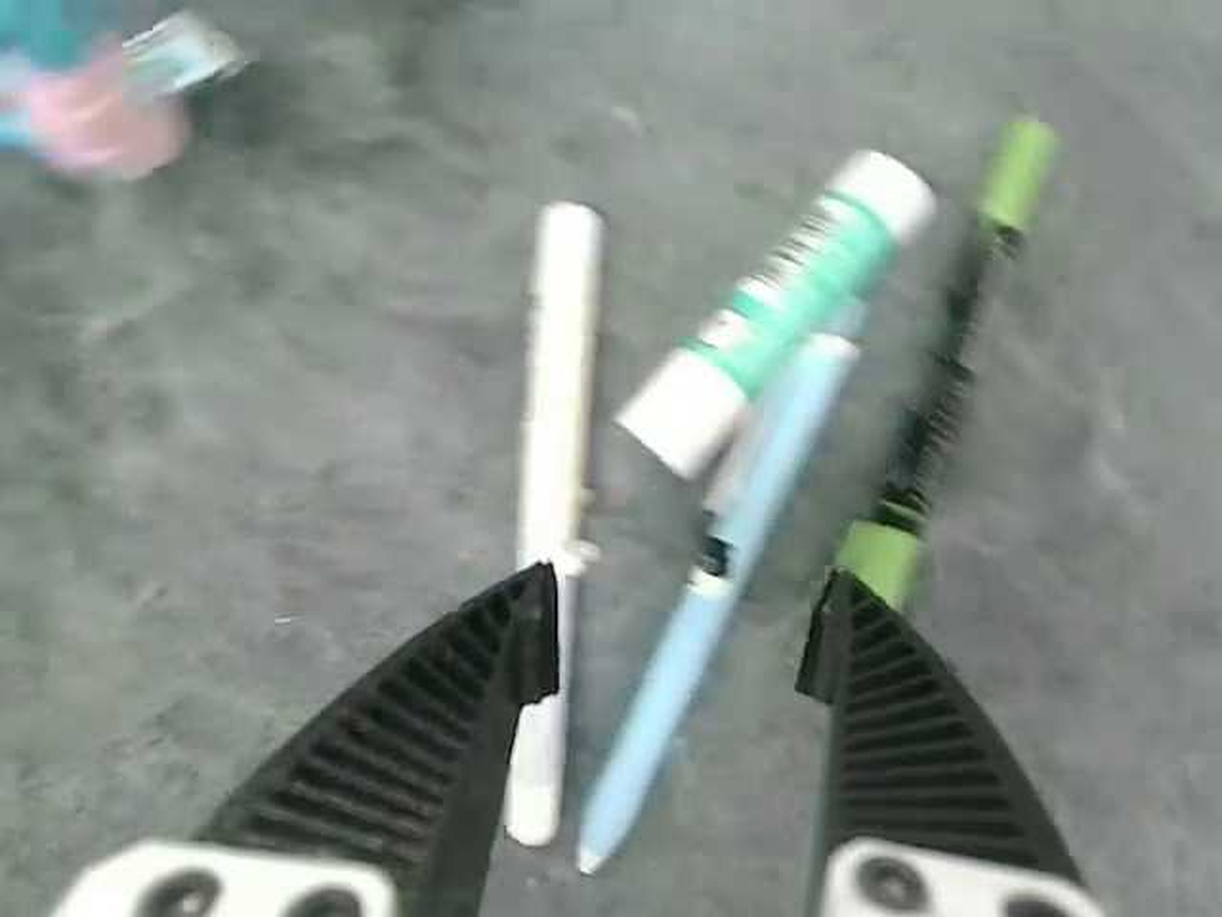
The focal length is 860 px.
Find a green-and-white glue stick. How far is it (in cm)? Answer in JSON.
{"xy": [875, 201], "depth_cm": 18.6}
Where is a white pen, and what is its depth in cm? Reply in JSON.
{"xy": [566, 256], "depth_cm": 18.6}
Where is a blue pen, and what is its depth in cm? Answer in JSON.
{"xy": [757, 482], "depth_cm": 19.7}
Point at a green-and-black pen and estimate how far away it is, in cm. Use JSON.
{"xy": [881, 553], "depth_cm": 19.8}
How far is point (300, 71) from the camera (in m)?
0.184
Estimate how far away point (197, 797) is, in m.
0.192
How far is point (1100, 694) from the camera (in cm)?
21.4
